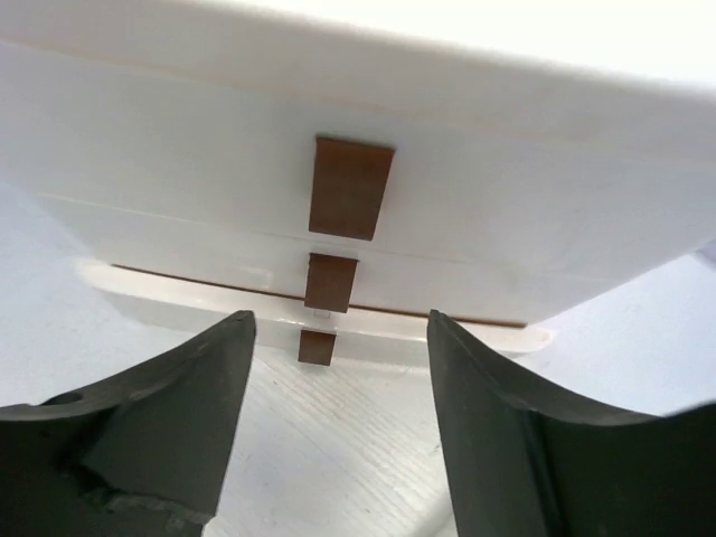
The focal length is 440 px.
front-most of the spot at pixel (227, 99), the spot at pixel (338, 24)	The spot at pixel (338, 24).
less depth (the spot at pixel (331, 110) vs the spot at pixel (647, 224))	The spot at pixel (331, 110).
depth at the spot at pixel (281, 492)	27.2 cm.
the spot at pixel (426, 288) → the spot at pixel (331, 110) length	12.0 cm.
viewer distance to the spot at pixel (426, 288)	20.5 cm.
